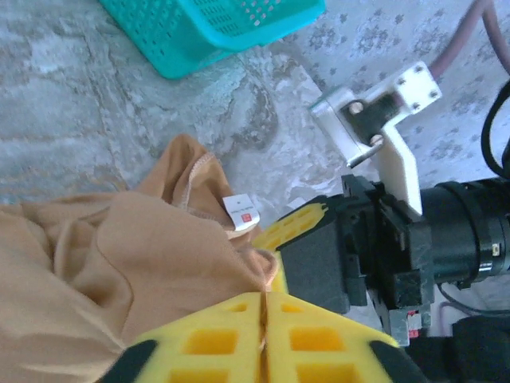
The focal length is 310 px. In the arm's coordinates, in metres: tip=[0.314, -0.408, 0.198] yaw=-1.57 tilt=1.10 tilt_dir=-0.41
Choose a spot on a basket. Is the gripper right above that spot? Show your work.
Basket: pixel (181, 35)
Going straight down, the gripper lands at: (106, 341)
Gap right in the image ≈ -0.015 m (measured parallel to the ground, though from here the point appears right of the landing spot)
Gap up in the image ≈ 0.230 m
Image right, in the arm's axes = (cos(yaw), sin(yaw)) = (cos(-1.57), sin(-1.57)) = (0.001, -1.000)
Image up, in the arm's axes = (-sin(yaw), cos(yaw)) = (1.000, 0.001)
Move = gap right · image right + gap up · image up = -0.015 · (0.001, -1.000) + 0.230 · (1.000, 0.001) = (0.230, 0.015) m
Goal = tip + move = (0.314, -0.408) + (0.230, 0.015) = (0.544, -0.393) m
Distance to move = √(0.230² + 0.015²) = 0.230 m
Lined up (within 0.02 m)? 0.230 ≥ 0.02, so no
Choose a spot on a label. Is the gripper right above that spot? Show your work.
Label: pixel (243, 213)
Going straight down, the gripper lands at: (106, 341)
Gap right in the image ≈ 0.081 m
Gap up in the image ≈ 0.106 m
Image right, in the arm's axes = (cos(yaw), sin(yaw)) = (cos(-1.57), sin(-1.57)) = (0.001, -1.000)
Image up, in the arm's axes = (-sin(yaw), cos(yaw)) = (1.000, 0.001)
Move = gap right · image right + gap up · image up = 0.081 · (0.001, -1.000) + 0.106 · (1.000, 0.001) = (0.106, -0.081) m
Goal = tip + move = (0.314, -0.408) + (0.106, -0.081) = (0.420, -0.489) m
Distance to move = √(0.106² + (-0.081)²) = 0.133 m
Lined up (within 0.02 m)? 0.133 ≥ 0.02, so no
